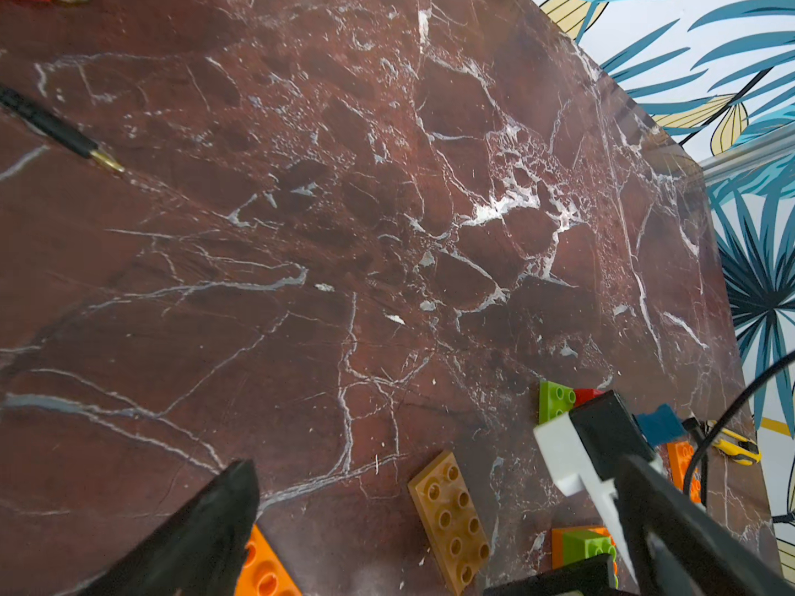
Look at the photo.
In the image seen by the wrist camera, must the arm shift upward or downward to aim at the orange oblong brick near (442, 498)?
down
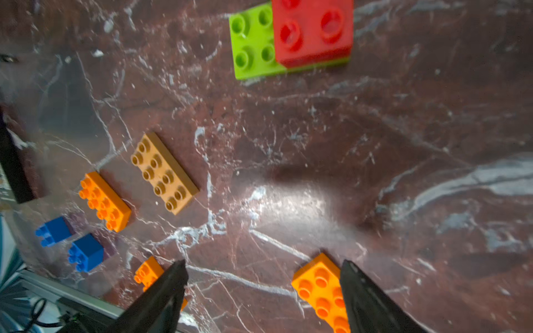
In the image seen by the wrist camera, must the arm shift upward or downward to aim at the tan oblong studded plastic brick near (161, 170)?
up
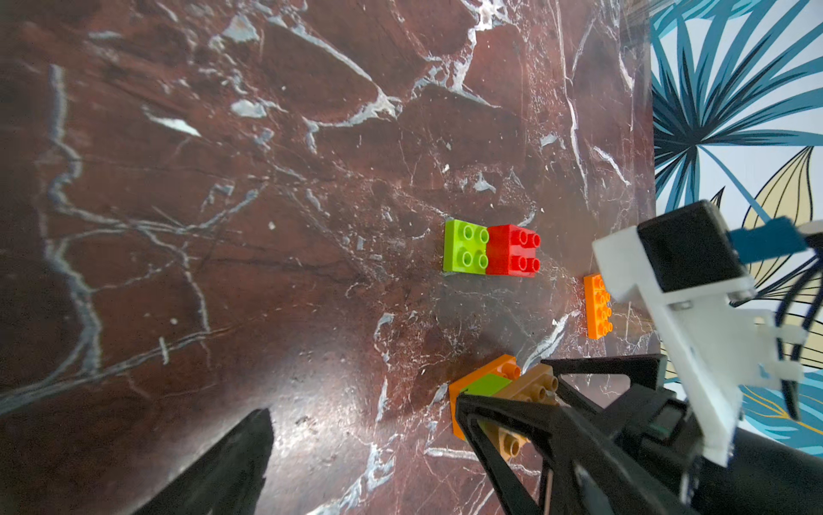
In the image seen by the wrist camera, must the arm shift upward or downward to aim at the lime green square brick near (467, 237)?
up
